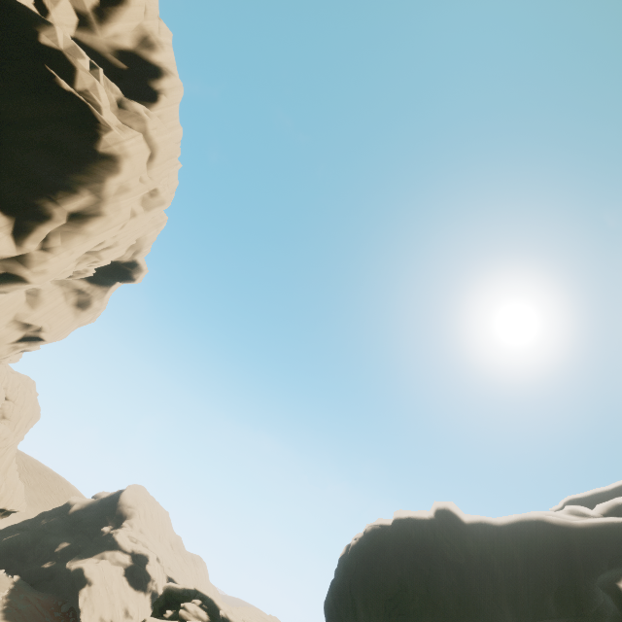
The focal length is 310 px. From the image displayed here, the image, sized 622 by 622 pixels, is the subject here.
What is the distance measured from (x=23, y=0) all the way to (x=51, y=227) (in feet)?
42.7

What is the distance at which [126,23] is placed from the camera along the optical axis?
21828 mm

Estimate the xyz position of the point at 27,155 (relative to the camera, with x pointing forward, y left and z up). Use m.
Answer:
(19.69, 17.93, 9.81)

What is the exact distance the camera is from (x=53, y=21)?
18938mm

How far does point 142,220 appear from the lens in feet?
93.5

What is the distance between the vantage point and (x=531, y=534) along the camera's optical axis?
22.0 m

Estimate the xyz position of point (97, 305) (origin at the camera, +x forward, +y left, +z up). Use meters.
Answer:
(40.34, 27.67, 0.69)

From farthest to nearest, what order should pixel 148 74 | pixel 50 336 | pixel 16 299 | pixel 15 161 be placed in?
pixel 50 336
pixel 16 299
pixel 148 74
pixel 15 161

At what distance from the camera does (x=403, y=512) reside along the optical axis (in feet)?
100

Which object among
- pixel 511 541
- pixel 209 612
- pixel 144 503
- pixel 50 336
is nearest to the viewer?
pixel 209 612

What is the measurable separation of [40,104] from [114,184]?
5.70m

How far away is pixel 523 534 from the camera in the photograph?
22344 millimetres

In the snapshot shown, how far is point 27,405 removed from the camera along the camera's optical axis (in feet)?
136

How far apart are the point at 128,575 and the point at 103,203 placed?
67.8m

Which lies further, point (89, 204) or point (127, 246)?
point (127, 246)

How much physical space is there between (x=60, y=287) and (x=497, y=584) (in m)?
49.0

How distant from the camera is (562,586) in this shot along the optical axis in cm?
1883

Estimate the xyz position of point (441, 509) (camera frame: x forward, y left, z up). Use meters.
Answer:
(27.00, -11.35, -17.25)

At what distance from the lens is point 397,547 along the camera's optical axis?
91.9ft

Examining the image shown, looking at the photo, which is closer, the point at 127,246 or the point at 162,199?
the point at 162,199

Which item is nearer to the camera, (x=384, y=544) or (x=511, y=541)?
(x=511, y=541)

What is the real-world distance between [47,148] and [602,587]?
1596 inches

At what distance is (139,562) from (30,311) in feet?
180
